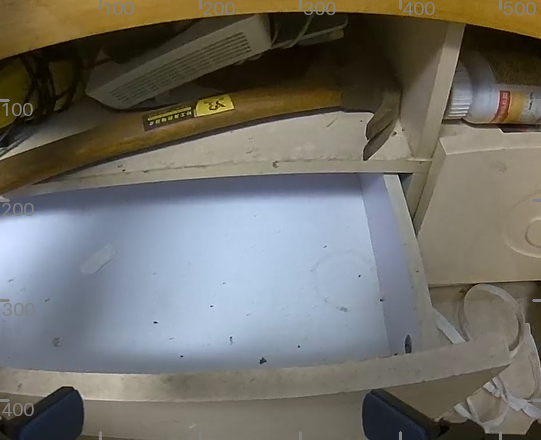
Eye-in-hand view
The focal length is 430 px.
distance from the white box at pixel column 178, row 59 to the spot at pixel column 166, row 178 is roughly 89 mm
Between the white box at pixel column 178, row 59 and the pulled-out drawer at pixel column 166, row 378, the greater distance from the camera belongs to the white box.
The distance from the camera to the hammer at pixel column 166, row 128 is 289 mm.
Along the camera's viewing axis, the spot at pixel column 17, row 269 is 343 mm out.
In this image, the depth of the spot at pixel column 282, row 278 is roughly 331 mm.
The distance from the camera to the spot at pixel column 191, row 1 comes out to 185 mm.
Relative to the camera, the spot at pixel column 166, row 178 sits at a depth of 297 mm.
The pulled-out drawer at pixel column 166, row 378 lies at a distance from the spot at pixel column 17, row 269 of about 231 mm.
